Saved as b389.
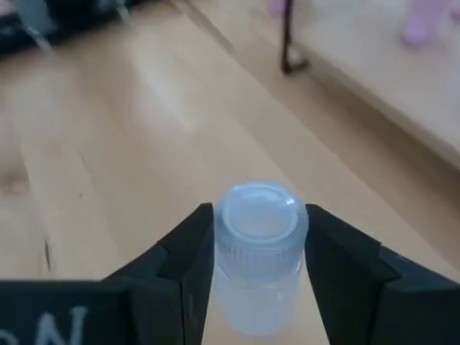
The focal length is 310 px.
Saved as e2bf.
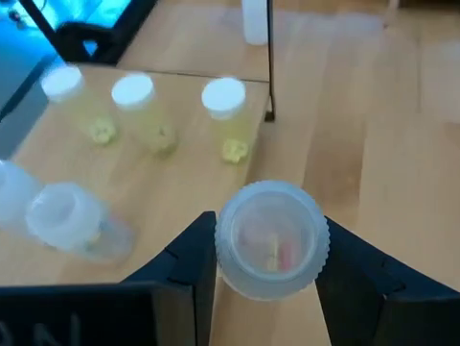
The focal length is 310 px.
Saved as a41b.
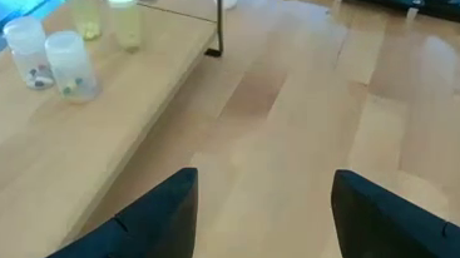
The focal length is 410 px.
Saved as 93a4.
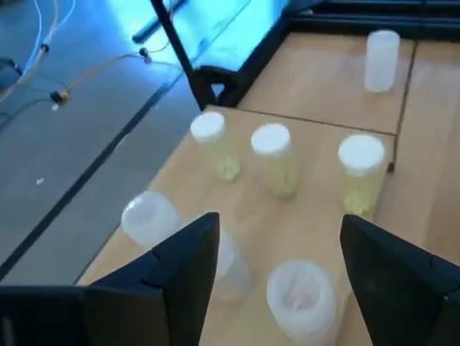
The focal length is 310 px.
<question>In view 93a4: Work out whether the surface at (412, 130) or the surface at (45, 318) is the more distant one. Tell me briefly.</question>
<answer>Probably the surface at (412, 130).</answer>
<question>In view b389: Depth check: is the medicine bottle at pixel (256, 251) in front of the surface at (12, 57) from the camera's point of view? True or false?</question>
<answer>True</answer>
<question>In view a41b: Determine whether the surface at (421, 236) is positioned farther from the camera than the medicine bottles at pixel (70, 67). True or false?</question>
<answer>False</answer>
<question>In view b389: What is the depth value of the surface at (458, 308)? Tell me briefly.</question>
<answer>Estimated at 4.4 cm.</answer>
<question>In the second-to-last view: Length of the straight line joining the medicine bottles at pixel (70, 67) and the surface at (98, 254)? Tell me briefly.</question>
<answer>Estimated: 31.9 cm.</answer>
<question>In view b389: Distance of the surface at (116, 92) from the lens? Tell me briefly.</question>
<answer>Maybe 33.7 cm.</answer>
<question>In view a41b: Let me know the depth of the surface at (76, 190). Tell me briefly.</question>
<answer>Its depth is about 31.9 cm.</answer>
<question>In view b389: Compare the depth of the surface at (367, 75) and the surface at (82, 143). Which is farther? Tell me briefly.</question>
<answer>The surface at (82, 143), it's more distant.</answer>
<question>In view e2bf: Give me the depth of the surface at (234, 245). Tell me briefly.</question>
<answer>Depth: 8.6 cm.</answer>
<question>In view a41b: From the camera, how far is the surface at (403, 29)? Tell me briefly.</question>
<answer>Depth: 55.7 cm.</answer>
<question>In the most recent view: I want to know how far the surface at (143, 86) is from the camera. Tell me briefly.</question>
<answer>I'd estimate 222.0 cm.</answer>
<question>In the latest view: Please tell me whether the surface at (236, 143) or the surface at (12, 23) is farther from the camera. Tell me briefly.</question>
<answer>The surface at (12, 23), I'd say.</answer>
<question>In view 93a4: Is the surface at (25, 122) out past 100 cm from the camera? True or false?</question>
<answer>True</answer>
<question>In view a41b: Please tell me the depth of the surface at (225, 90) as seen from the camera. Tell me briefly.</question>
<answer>Maybe 46.4 cm.</answer>
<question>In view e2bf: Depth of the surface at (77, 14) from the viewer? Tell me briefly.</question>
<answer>Looks like 37.9 cm.</answer>
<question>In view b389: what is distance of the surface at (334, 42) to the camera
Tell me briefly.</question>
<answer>Approximately 28.2 cm.</answer>
